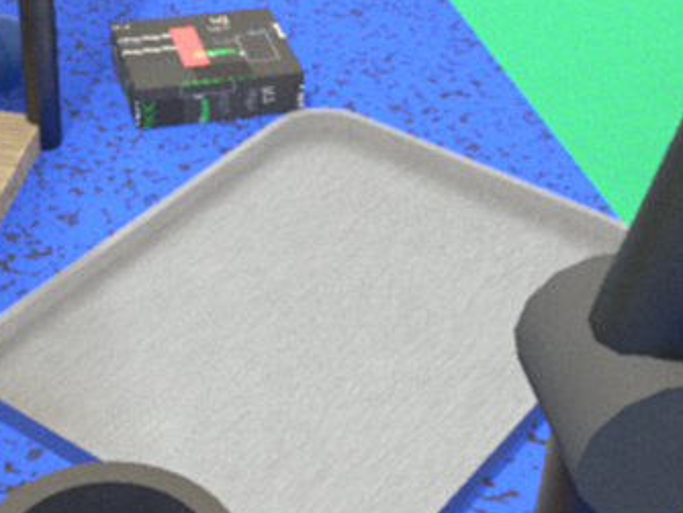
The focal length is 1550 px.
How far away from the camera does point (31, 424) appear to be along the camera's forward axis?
0.629 metres

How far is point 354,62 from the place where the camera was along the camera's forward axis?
2.936ft

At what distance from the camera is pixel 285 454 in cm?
63.4

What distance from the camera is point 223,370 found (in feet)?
2.205

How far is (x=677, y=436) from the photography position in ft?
1.466

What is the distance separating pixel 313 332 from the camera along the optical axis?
2.287 ft

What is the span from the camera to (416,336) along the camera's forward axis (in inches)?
27.53
